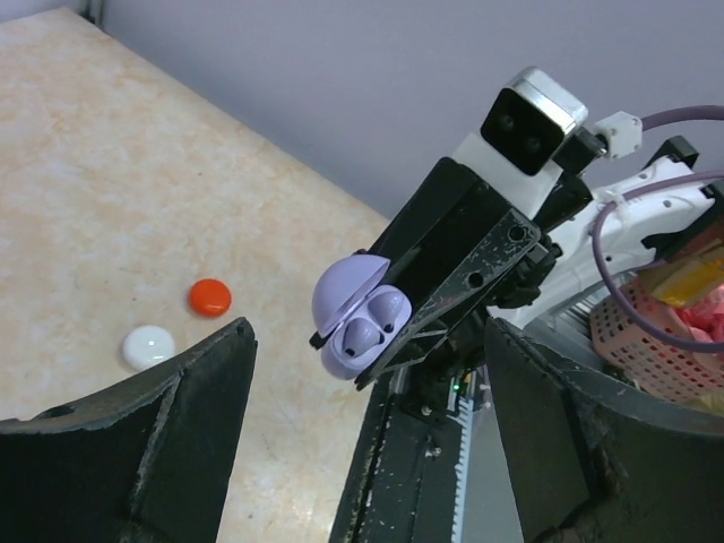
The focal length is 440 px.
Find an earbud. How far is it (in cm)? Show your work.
Pixel: (386, 306)
Endpoints: (378, 323), (390, 291)
Apparent size = √((390 − 378)² + (323 − 291)²) = 34 px
True size ≈ 1.5 cm
Depth = focal length × true size / apparent size = 440 × 1.5 / 34 = 19.4 cm
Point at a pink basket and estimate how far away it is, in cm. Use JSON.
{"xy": [672, 373], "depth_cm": 83.4}
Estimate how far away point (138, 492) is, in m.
0.08
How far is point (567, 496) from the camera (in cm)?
8.5
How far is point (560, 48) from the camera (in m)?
0.63
